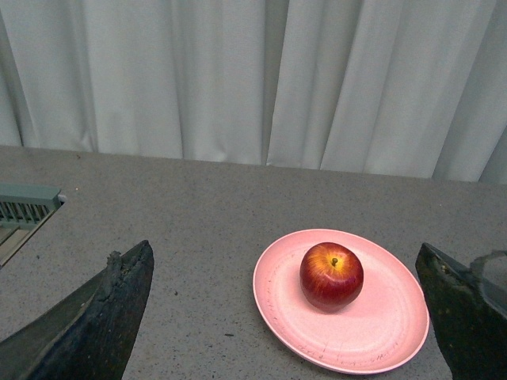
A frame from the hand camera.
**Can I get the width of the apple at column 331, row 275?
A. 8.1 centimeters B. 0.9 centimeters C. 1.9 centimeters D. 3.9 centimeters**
A

